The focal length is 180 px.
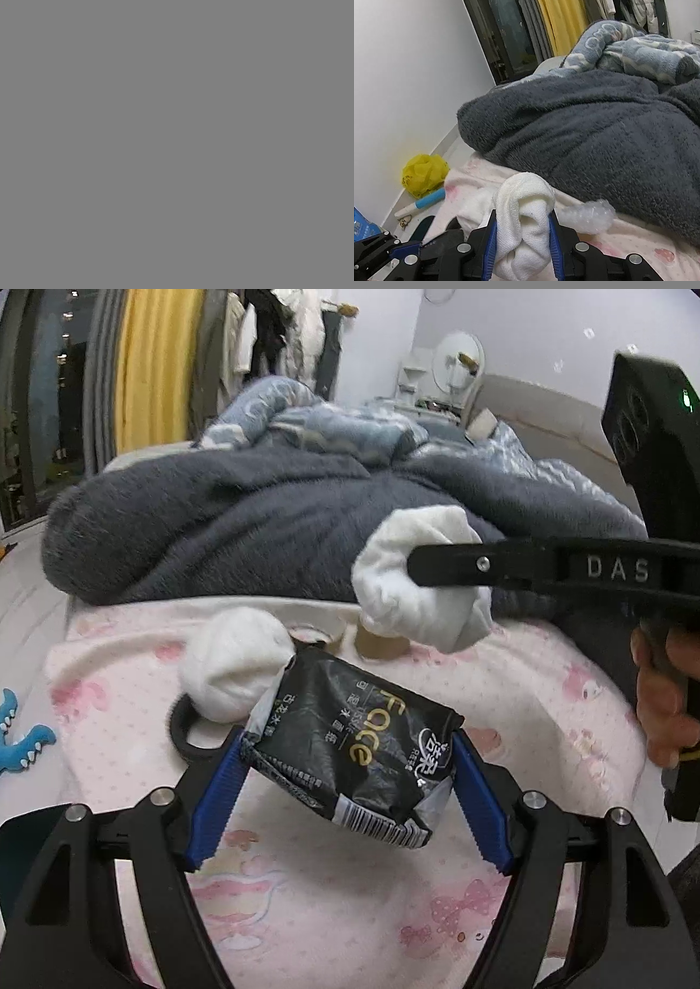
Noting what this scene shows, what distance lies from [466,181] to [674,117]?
0.354 meters

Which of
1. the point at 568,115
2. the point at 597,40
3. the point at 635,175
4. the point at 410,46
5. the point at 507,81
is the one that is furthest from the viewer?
the point at 507,81

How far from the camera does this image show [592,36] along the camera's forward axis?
446mm

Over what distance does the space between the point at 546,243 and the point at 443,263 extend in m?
0.059

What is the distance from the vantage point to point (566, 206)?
0.220 m

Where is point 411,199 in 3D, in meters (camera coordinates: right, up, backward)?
(-0.796, -0.380, -1.001)

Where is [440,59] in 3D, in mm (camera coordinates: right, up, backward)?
(-797, 792, -1442)

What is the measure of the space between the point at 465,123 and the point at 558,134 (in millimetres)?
184

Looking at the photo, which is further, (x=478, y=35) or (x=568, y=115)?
(x=478, y=35)

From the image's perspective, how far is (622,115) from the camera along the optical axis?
0.741ft

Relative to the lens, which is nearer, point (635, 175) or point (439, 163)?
point (635, 175)

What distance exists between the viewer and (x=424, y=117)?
125.6cm

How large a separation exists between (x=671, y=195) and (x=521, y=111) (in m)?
0.241

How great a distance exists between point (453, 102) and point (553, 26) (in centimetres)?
125.4

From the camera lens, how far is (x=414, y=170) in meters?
1.015

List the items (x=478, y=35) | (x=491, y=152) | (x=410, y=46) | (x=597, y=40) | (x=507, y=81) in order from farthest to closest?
(x=507, y=81) > (x=478, y=35) > (x=410, y=46) > (x=597, y=40) > (x=491, y=152)

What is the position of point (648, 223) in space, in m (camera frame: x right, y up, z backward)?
(0.145, -0.091, -0.159)

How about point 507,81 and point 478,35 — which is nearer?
point 478,35

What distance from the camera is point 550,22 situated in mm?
1555

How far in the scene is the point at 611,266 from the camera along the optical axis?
59 mm

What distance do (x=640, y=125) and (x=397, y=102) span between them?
136.3cm

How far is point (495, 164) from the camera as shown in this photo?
1.044 ft

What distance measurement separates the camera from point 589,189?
200 millimetres
